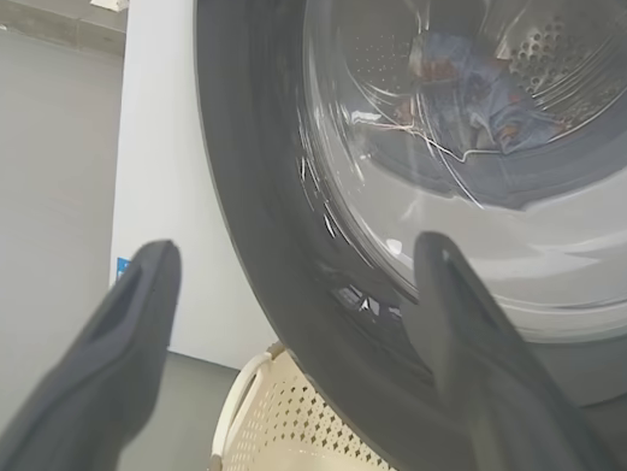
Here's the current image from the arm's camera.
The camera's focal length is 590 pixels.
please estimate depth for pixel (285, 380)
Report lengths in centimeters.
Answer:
Its depth is about 58.7 cm.
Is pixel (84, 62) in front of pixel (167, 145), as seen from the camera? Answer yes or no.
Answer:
No
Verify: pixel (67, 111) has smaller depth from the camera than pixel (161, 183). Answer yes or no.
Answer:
No
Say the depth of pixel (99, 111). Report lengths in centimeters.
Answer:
103.6 cm.
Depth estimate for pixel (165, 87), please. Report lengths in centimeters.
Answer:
It's 48.3 cm away.
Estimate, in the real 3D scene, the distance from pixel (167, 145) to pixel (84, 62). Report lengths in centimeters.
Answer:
I'd say 77.5 cm.
